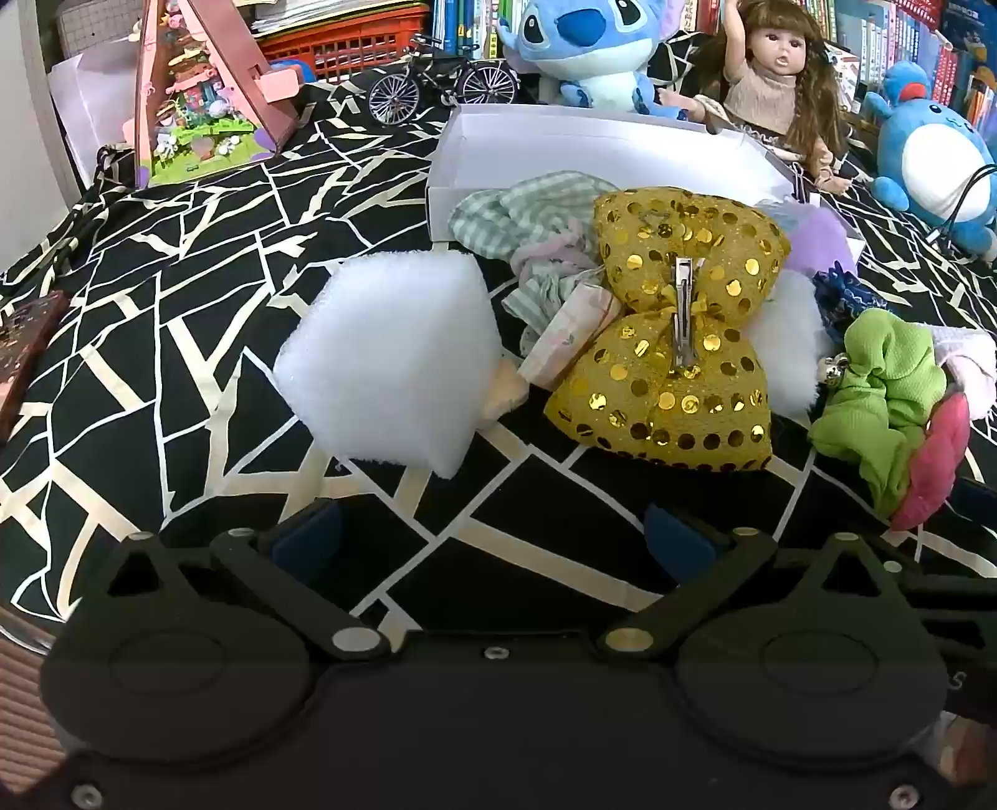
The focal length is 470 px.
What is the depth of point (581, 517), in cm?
15.6
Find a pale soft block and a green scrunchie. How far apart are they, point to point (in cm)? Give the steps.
Pale soft block: pixel (386, 369), depth ≈ 12.9 cm
Green scrunchie: pixel (873, 420), depth ≈ 14.5 cm
Offset across the image ≈ 18.8 cm
Depth offset = 14.5 - 12.9 = 1.6 cm
Total distance = sqrt(offset across the image^2 + depth offset^2) = sqrt(18.8^2 + 1.6^2) = 18.9 cm
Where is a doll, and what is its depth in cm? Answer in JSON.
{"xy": [770, 71], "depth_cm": 37.0}
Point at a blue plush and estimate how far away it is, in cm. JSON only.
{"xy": [590, 46], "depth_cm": 35.3}
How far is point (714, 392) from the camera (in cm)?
14.7
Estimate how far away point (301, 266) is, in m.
0.250
